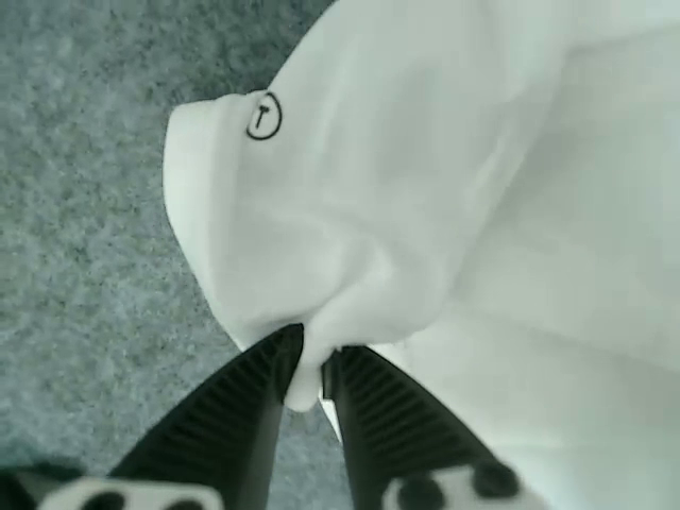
proximity winner point (456, 255) vs point (368, 437) - Point (368, 437).
proximity winner point (281, 370) vs point (97, 336) - Point (281, 370).
proximity winner point (362, 407) vs point (260, 227) - Point (362, 407).
